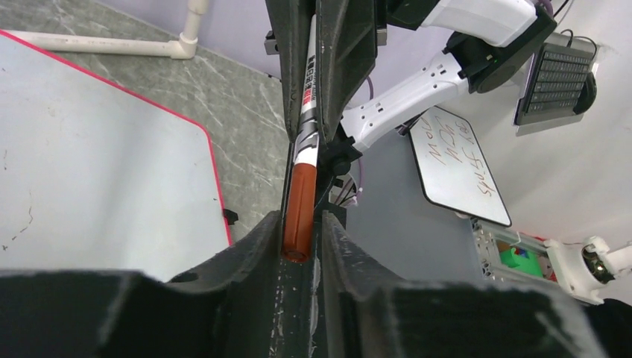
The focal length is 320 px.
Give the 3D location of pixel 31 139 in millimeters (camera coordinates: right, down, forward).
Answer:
(-270, -39, 303)

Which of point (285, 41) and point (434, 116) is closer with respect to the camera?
point (285, 41)

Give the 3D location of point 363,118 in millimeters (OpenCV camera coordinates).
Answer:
(77, -99, 516)

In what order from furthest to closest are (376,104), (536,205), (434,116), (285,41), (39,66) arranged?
(536,205) → (434,116) → (376,104) → (39,66) → (285,41)

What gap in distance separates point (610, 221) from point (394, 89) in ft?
6.292

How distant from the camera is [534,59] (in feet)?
1.850

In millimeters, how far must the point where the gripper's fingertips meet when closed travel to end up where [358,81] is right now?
86

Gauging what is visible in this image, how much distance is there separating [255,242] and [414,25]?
0.278 meters

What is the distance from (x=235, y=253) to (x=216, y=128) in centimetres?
55.2

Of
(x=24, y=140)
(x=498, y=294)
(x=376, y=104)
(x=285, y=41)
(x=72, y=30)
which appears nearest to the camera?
(x=498, y=294)

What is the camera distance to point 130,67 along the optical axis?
58.5 cm

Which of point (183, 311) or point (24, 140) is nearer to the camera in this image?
point (183, 311)

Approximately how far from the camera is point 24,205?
0.896 ft

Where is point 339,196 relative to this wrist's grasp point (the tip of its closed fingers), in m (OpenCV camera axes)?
(0.056, 0.014, 0.512)

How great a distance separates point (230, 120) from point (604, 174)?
5.369 ft

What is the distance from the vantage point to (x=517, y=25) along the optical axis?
0.387 metres

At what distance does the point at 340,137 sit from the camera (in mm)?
525

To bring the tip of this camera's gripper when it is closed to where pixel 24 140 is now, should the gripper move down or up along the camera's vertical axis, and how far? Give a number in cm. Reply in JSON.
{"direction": "up", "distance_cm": 5.5}

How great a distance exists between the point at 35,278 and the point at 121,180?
378mm

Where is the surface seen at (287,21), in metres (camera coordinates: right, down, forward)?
(-0.013, -0.076, 0.152)

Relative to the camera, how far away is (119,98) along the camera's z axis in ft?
1.384

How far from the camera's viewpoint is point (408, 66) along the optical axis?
76.9 centimetres

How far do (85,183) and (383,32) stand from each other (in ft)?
1.052

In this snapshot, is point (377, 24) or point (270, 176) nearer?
point (377, 24)

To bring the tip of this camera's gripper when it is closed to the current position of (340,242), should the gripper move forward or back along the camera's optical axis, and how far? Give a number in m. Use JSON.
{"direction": "back", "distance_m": 0.048}

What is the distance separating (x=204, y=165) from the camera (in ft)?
1.675

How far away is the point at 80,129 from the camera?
0.351 meters
